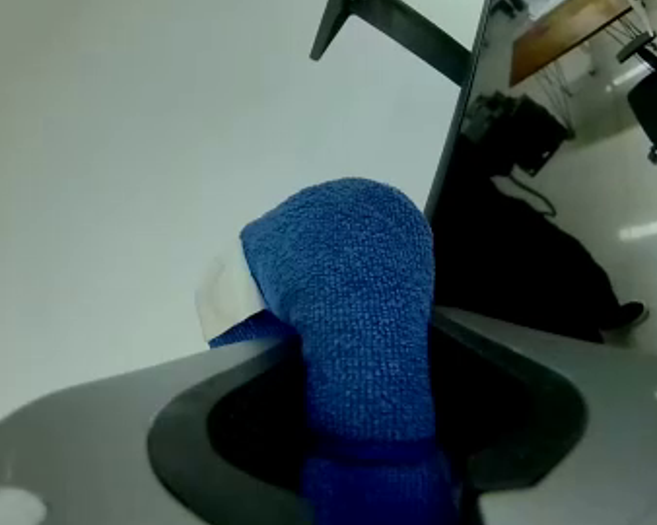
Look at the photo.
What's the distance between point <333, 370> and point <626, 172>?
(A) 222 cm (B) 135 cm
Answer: A
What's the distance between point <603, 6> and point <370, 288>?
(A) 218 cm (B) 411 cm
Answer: A
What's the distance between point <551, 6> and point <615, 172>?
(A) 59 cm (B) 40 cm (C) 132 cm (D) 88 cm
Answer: C
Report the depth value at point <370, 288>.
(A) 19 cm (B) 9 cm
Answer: B
